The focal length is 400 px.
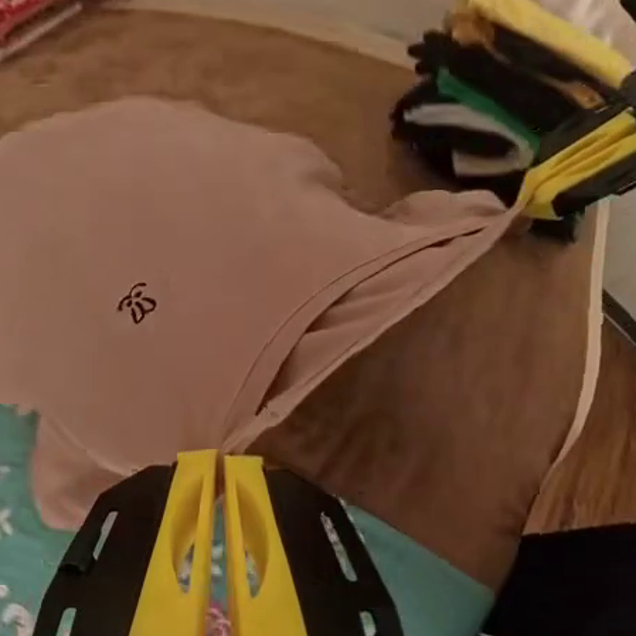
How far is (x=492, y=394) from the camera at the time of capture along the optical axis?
25.91 inches

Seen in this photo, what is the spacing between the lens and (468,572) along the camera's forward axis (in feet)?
1.615

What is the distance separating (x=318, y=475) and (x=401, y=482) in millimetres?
126

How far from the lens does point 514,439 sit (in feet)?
2.051

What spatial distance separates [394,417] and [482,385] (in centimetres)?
18.0

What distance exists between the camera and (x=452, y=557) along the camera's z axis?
50.0cm

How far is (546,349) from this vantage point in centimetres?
73.1

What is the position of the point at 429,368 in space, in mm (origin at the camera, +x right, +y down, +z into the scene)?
(184, 75, 656)

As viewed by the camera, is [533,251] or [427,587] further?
[533,251]

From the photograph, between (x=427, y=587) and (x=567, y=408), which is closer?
(x=427, y=587)

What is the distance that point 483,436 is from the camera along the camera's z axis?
615mm

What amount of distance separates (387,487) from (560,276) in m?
0.630

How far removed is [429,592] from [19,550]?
0.613 metres

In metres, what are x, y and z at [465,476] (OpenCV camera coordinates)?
(0.237, 0.225, 0.573)

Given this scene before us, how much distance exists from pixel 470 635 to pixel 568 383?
48.7cm

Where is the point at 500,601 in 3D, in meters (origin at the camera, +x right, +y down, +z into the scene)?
(0.297, 0.380, 0.465)

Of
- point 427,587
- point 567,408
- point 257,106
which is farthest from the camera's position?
point 257,106

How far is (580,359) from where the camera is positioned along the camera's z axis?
0.736 meters

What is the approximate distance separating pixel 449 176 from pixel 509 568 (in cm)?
78.0

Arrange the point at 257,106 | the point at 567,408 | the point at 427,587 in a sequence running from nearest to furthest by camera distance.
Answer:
the point at 427,587
the point at 567,408
the point at 257,106

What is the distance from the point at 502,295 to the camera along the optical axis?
2.543 feet

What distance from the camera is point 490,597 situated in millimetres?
473
